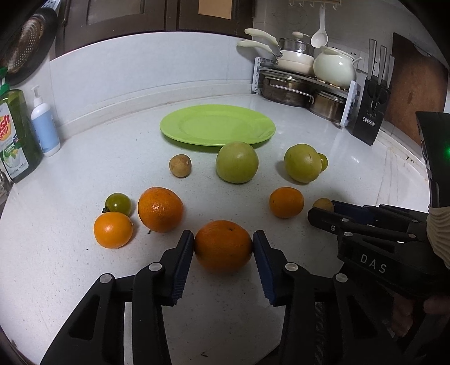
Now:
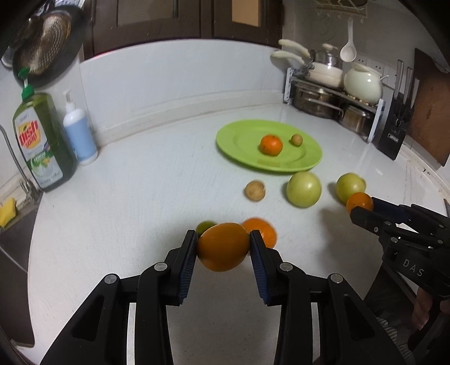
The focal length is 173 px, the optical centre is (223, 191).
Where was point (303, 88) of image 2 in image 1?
[271, 76]
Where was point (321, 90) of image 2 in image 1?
[289, 77]
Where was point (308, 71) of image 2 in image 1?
[276, 59]
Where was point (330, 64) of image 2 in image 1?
[299, 51]
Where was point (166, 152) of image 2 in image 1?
[115, 139]
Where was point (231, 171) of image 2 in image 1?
[167, 151]
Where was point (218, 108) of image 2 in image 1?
[179, 98]
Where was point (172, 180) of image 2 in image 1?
[110, 162]
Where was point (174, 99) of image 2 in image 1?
[134, 91]
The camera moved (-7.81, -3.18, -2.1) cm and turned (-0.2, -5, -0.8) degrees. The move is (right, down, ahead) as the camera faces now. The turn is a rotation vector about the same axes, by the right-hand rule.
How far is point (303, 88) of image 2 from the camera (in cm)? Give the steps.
Match in image 1: (271, 76)
Lens distortion: too large to triangulate
Depth by eye ≈ 51.5 cm
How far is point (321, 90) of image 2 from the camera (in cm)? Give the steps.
Match in image 1: (289, 77)
Lens distortion: too large to triangulate
Depth by eye ≈ 48.0 cm
